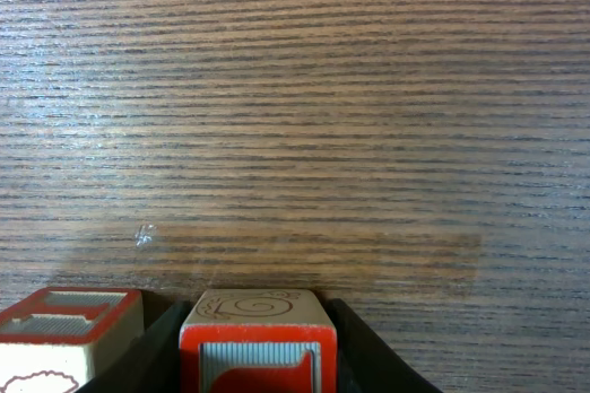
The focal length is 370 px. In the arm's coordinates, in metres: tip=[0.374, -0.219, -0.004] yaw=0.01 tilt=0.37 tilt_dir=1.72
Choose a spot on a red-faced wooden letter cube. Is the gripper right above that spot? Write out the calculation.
Red-faced wooden letter cube: at (257, 332)
Spot straight below the gripper: (257, 320)
Gap right in the image ≈ 0.001 m
Gap up in the image ≈ 0.010 m (measured parallel to the ground, though from here the point appears below the landing spot)
Image right, in the arm's axes = (cos(yaw), sin(yaw)) = (cos(0.01), sin(0.01)) = (1.000, 0.010)
Image up, in the arm's axes = (-sin(yaw), cos(yaw)) = (-0.010, 1.000)
Move = gap right × image right + gap up × image up = 0.001 × (1.000, 0.010) + 0.010 × (-0.010, 1.000) = (0.001, 0.010) m
Target = tip + move = (0.374, -0.219) + (0.001, 0.010) = (0.375, -0.209) m
Distance to move = √(0.001² + 0.010²) = 0.010 m
Lined up (within 0.02 m)? 0.010 < 0.02, so yes
